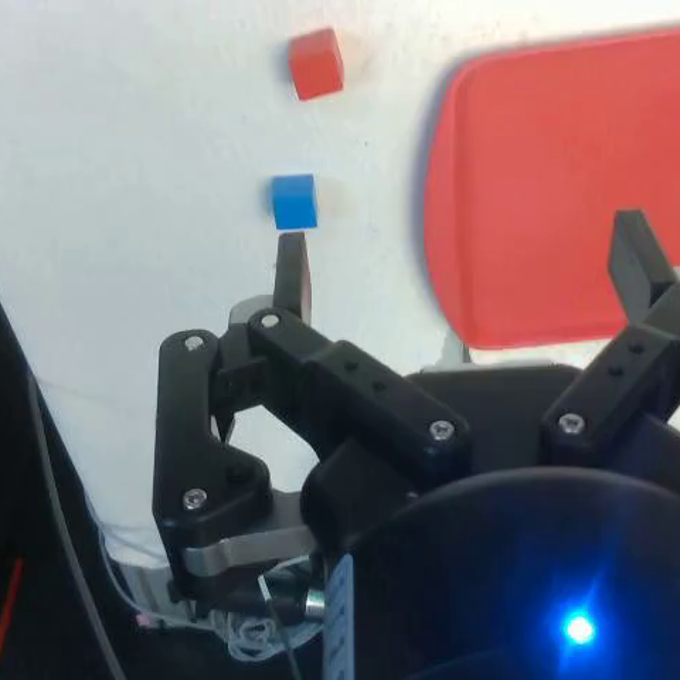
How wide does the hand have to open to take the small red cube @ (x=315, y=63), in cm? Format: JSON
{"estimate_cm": 3.2}

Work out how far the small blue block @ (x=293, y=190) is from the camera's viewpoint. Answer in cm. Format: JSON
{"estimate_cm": 60.1}

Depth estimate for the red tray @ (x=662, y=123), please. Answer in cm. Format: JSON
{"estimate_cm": 58.6}

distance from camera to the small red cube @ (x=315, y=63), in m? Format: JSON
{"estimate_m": 0.528}

